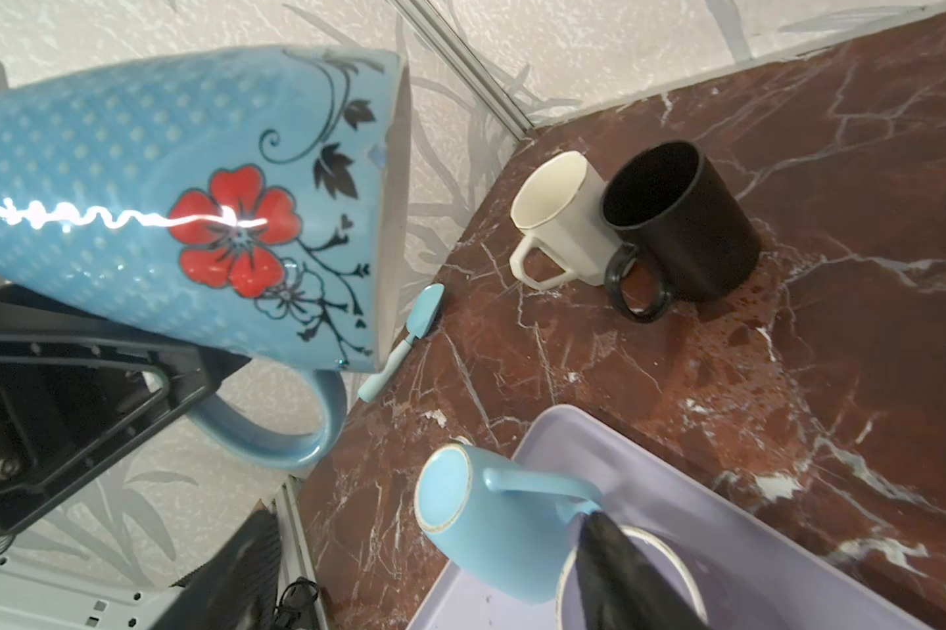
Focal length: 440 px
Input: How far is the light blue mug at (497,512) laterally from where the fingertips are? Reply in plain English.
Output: That's 5.2 cm right.
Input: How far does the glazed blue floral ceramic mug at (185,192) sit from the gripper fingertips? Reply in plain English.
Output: Around 8.2 cm, I'd say.
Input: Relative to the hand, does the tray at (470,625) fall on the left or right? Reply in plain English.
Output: Right, I think.
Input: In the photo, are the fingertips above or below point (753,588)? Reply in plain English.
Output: The fingertips appear above point (753,588) in the photo.
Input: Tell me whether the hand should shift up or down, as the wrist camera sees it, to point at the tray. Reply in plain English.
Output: Shift down, then it points at the tray.
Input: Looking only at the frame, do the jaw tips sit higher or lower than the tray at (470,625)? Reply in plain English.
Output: The jaw tips are higher in the frame.
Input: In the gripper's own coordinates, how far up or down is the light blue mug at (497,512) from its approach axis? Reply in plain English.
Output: Move 17.1 cm down.
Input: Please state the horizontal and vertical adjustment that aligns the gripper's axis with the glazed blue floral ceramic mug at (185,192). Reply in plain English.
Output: Go 4.7 cm left and 6.1 cm up.
